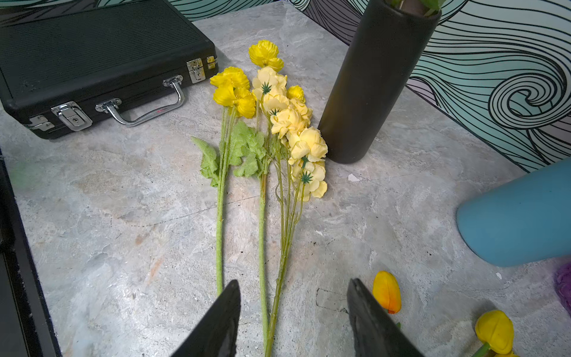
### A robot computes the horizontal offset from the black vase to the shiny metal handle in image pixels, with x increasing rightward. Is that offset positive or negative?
Negative.

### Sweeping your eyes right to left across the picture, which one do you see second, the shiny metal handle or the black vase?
The shiny metal handle.

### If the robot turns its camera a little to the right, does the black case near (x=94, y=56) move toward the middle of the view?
No.

